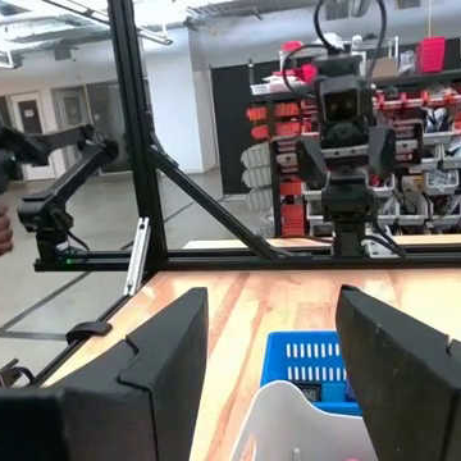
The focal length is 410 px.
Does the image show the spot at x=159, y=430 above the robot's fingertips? no
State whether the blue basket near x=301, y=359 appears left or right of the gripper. right
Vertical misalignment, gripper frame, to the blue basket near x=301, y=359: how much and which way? down: 20.9 centimetres
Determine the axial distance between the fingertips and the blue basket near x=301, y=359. approximately 24.8 centimetres
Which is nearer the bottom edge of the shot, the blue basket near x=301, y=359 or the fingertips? the blue basket near x=301, y=359
